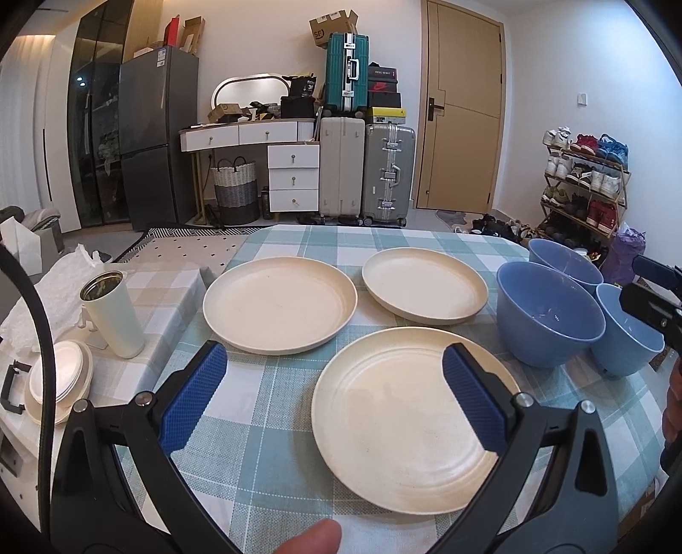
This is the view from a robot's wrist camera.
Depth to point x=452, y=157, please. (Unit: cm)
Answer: 241.8 cm
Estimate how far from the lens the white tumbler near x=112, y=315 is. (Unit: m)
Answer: 0.325 m
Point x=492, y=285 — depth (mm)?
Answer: 480 mm
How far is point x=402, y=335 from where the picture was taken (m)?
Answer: 0.316 m
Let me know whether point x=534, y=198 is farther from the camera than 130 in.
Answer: no
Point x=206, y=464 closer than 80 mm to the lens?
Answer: no
